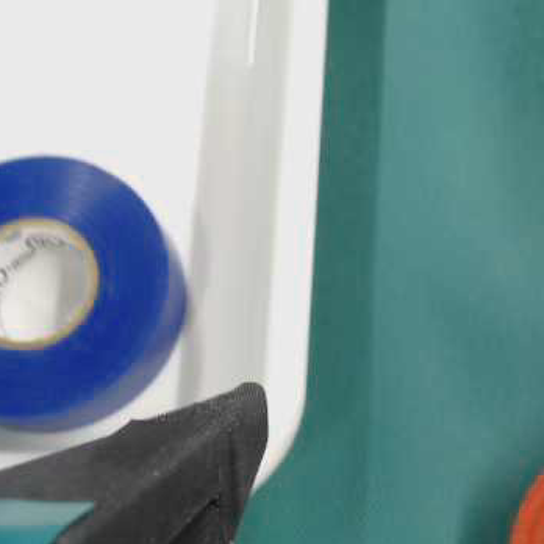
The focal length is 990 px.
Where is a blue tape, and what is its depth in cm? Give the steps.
Pixel: (66, 383)
Endpoints: (52, 158), (52, 429)
Apparent size = 429 − 158 = 271 px
Physical size ≈ 7.4 cm
Distance = focal length × physical size / apparent size = 990 × 7.4 / 271 = 27.0 cm
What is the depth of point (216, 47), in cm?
30.4
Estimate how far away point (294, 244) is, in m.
0.24
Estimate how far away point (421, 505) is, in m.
0.27
